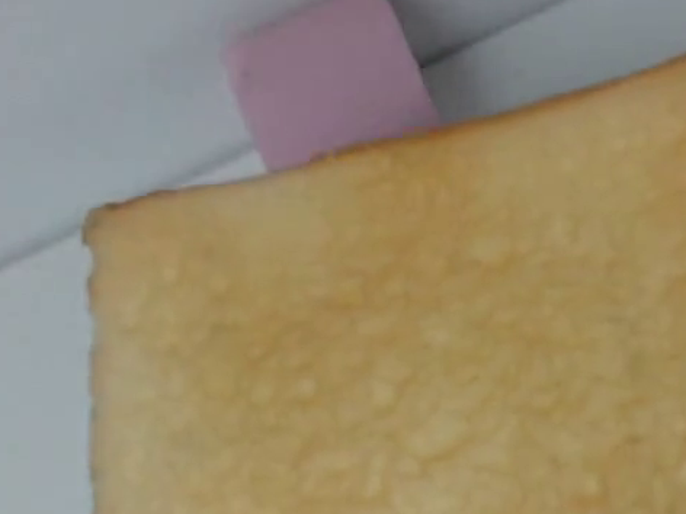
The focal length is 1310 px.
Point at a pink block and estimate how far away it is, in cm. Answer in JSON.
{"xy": [327, 86], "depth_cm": 26.5}
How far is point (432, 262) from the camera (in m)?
0.158
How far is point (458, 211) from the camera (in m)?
0.158
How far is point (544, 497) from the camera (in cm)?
14.5
